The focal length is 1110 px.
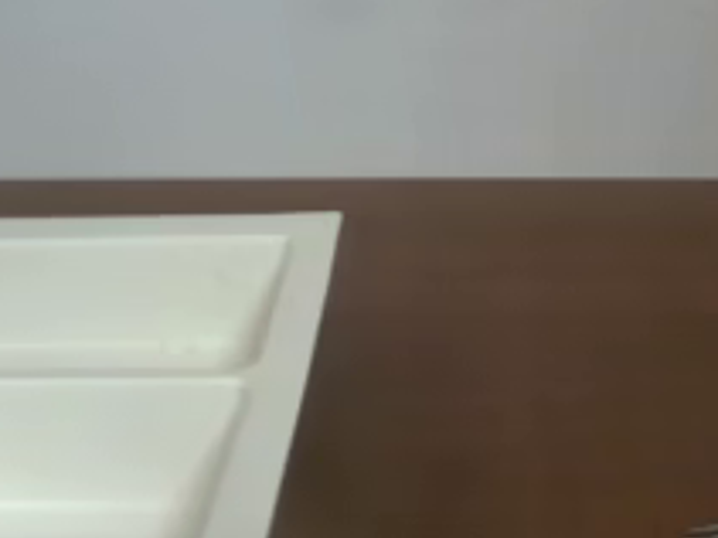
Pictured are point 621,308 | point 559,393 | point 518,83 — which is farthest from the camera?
point 518,83

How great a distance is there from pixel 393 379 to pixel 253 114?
0.228 metres

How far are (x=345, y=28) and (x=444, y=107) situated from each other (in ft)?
0.219

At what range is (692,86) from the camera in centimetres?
58.1

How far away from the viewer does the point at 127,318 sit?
47.5 cm

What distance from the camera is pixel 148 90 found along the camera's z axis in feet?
2.043

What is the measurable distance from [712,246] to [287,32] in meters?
0.249

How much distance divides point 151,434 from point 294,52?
0.941 feet

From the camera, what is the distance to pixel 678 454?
0.390 m

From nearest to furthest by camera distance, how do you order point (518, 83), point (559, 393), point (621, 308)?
point (559, 393)
point (621, 308)
point (518, 83)

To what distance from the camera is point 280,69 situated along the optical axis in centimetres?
60.8

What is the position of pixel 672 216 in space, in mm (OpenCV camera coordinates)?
(164, -28, 565)

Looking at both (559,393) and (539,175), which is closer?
(559,393)

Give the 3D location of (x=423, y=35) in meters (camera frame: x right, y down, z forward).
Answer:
(0.036, -0.123, 0.590)

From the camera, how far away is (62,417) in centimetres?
38.0

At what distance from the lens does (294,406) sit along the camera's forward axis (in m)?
0.347

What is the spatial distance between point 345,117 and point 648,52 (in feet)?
0.549

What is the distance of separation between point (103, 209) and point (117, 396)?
256 mm

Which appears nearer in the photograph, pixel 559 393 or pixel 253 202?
pixel 559 393

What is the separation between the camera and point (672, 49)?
0.574m

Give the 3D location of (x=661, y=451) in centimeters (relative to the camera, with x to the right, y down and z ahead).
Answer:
(11.1, 6.7, 39.3)

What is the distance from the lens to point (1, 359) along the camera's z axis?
480 millimetres
